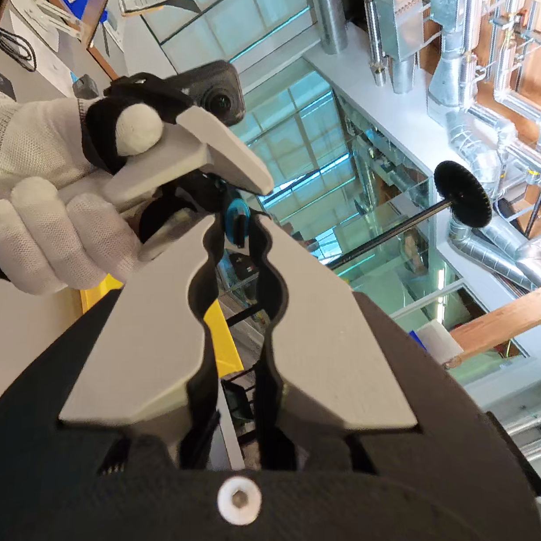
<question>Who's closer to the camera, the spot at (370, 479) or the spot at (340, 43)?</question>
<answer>the spot at (370, 479)</answer>
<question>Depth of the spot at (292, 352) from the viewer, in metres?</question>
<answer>approx. 0.08 m</answer>
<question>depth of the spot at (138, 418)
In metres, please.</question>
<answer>approx. 0.06 m</answer>
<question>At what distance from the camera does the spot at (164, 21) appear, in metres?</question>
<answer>approx. 4.32 m</answer>
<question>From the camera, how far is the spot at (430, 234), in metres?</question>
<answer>approx. 4.34 m</answer>
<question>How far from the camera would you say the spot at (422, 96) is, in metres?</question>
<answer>approx. 3.86 m</answer>
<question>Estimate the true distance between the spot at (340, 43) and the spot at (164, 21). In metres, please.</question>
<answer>approx. 2.30 m</answer>
